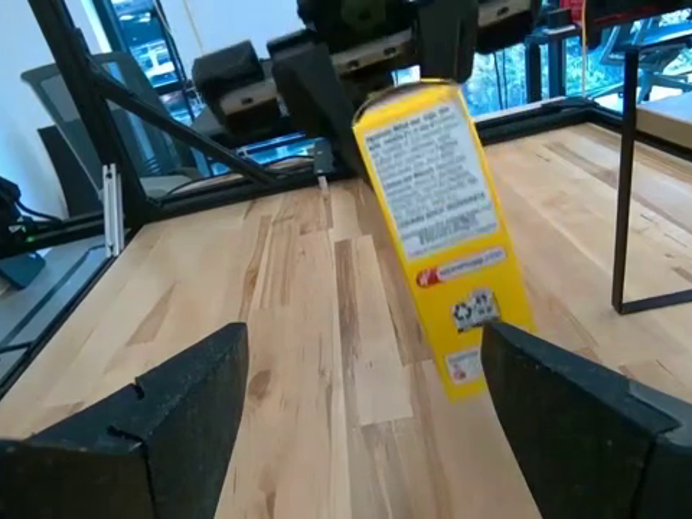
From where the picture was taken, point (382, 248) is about 51 cm away.
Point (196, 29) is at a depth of 313 cm.
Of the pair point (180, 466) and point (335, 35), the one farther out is point (335, 35).
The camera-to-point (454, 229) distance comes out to 18 cm.
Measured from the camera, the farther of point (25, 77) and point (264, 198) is point (25, 77).
